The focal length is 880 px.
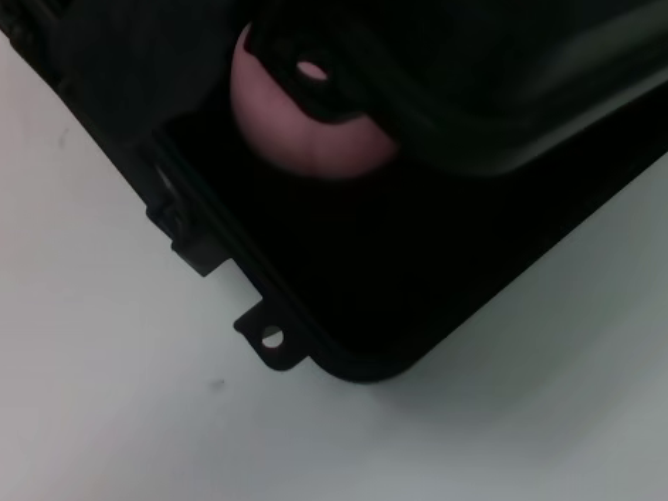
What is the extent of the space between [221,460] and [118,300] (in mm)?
73

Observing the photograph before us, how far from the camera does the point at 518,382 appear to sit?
32.6cm

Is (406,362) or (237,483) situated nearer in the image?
(406,362)

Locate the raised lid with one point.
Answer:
(541, 29)

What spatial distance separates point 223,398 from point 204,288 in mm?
42

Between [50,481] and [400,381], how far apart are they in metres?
0.13

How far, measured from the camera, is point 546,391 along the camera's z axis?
326 millimetres

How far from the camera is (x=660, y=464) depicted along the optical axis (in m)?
0.32

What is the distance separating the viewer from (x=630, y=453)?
322mm

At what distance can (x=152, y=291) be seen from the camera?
0.34 m

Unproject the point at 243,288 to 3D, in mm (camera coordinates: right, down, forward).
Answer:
(-35, 15, 334)

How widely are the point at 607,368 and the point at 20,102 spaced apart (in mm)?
253

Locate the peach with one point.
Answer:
[307,121]

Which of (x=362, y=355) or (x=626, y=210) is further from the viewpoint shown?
(x=626, y=210)

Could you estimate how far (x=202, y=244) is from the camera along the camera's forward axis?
27.0cm

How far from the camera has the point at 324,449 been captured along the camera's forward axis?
0.32 m

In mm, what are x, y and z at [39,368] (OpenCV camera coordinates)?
(-110, 44, 329)

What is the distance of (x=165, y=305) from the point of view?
33.5cm
